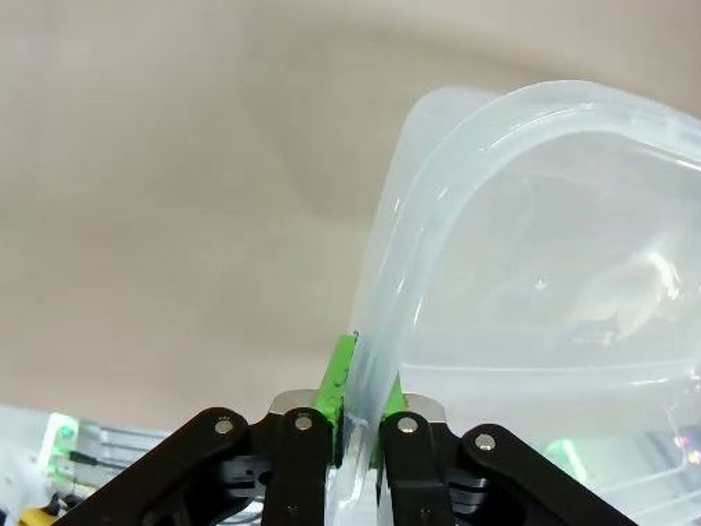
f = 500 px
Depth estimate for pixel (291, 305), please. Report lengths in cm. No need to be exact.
approx. 32 cm
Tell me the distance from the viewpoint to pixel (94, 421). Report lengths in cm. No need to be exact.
approx. 35 cm
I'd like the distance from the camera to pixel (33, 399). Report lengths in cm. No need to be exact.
approx. 33 cm
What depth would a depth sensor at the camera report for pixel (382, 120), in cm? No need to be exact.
approx. 28 cm
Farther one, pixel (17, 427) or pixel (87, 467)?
pixel (87, 467)
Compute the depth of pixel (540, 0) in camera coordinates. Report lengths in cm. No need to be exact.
approx. 25 cm
